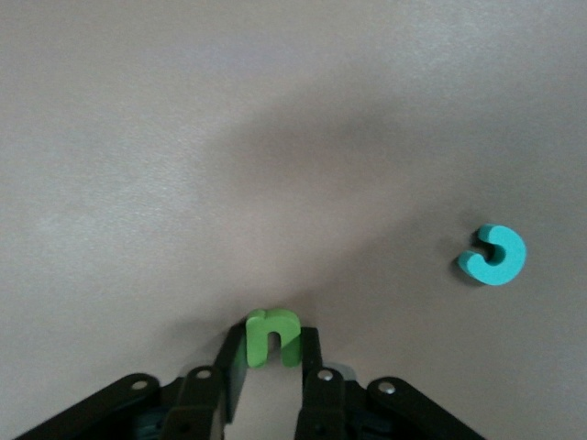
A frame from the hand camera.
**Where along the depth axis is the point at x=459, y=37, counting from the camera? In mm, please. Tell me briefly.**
The point at x=459, y=37 is at a depth of 141 mm.

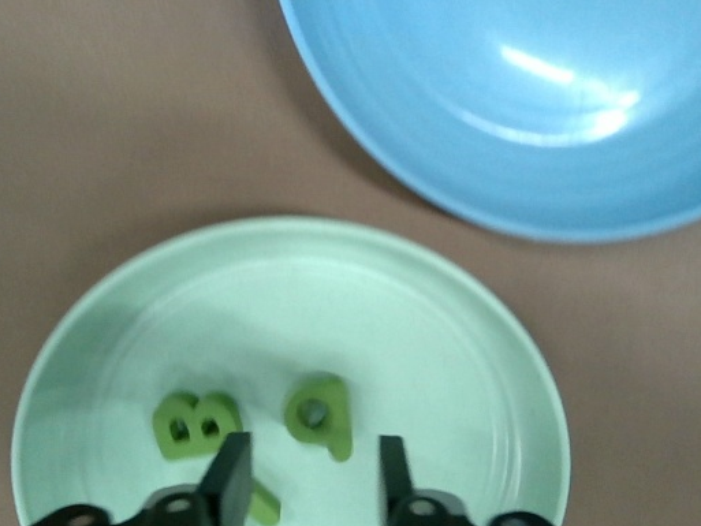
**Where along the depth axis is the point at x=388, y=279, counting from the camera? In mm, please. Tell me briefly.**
The point at x=388, y=279 is at a depth of 185 mm.

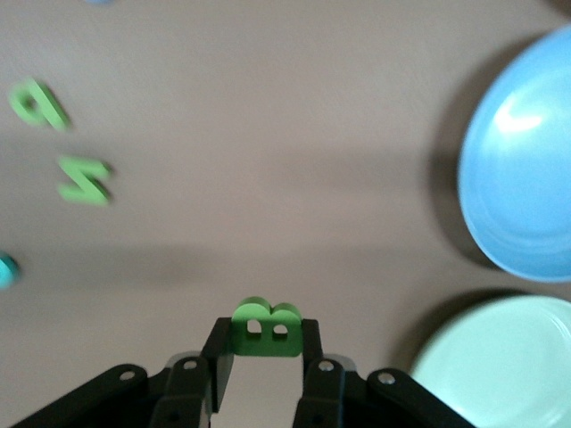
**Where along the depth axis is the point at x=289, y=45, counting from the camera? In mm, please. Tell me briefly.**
The point at x=289, y=45 is at a depth of 246 mm.

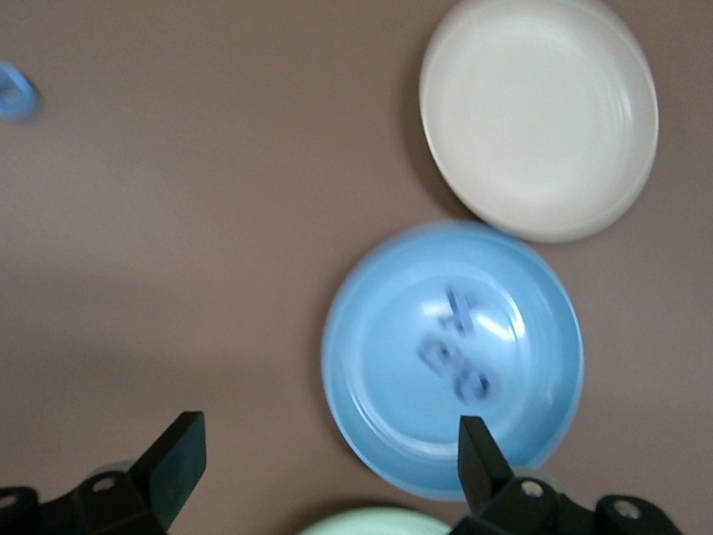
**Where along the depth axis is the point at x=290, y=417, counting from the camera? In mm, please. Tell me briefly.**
The point at x=290, y=417 is at a depth of 308 mm.

